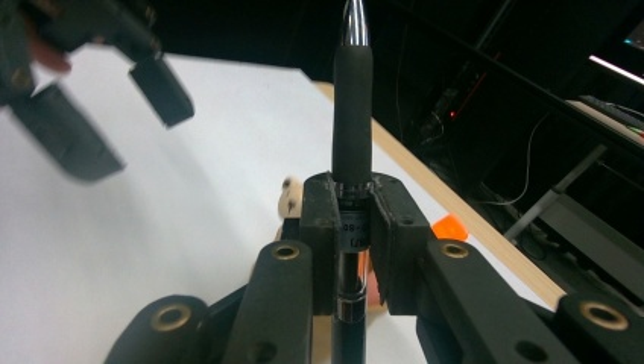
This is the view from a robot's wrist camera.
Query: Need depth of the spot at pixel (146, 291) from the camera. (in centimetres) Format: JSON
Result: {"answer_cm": 20.4}
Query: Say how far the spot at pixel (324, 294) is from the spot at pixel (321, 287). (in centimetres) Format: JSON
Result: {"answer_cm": 0.2}
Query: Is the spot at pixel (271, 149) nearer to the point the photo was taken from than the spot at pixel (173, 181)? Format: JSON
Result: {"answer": false}
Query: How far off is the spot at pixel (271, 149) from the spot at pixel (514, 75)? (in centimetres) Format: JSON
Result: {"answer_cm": 88.1}
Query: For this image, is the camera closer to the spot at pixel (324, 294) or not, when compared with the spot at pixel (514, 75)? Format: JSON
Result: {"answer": true}
